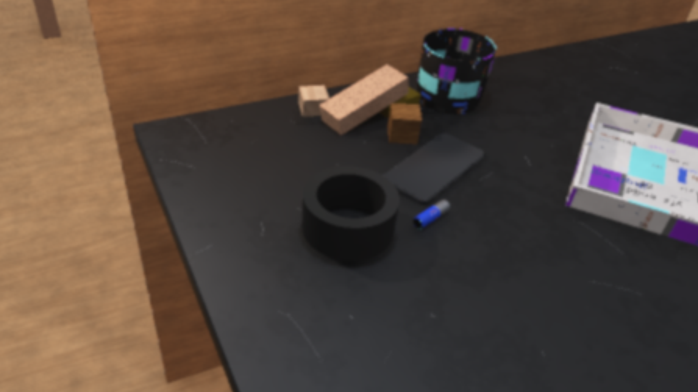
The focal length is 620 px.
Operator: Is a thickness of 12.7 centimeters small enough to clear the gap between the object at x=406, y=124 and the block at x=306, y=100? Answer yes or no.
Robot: no
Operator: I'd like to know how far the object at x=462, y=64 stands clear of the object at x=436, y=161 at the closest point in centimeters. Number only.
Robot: 6.2
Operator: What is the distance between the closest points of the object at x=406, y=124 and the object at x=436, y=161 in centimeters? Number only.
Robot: 1.3
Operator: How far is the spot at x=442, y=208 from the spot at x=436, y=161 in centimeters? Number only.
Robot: 9.8
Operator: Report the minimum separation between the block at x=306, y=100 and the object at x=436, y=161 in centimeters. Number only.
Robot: 14.5
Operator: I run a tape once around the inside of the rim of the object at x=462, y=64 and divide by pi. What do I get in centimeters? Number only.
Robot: 9.9
